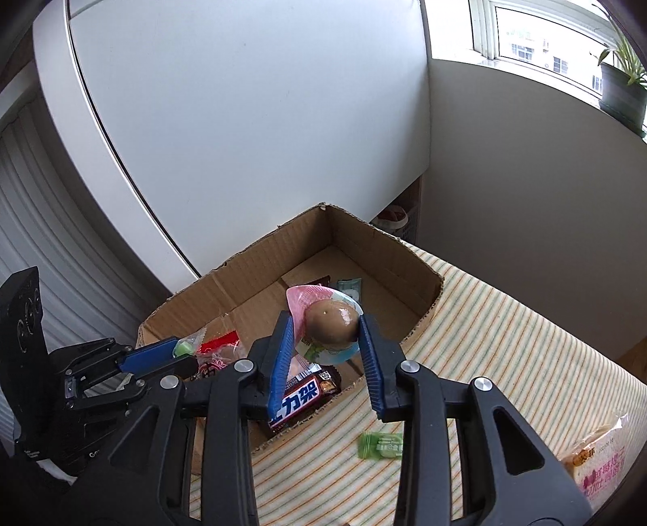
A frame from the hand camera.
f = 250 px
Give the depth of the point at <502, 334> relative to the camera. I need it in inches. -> 7
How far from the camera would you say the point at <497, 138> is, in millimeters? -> 415
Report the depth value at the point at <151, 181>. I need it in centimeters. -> 20
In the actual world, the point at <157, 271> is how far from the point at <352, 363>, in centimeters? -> 23
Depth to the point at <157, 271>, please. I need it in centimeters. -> 23
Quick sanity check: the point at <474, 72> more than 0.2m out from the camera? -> Yep
